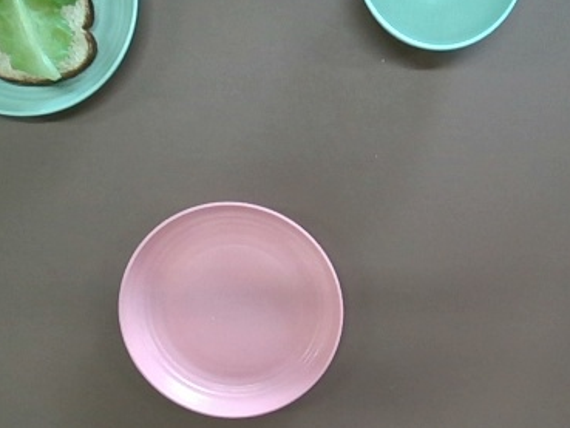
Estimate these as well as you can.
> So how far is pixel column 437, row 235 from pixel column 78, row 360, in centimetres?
Looks like 35.6 cm.
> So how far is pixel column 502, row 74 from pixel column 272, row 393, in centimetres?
Looks like 35.7 cm.
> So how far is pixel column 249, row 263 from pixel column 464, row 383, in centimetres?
Looks like 23.8 cm.
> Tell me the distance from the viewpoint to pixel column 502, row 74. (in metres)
Depth: 0.531 m.
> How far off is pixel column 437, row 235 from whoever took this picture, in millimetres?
545 mm.
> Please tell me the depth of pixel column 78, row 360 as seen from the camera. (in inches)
That's 22.4 in.
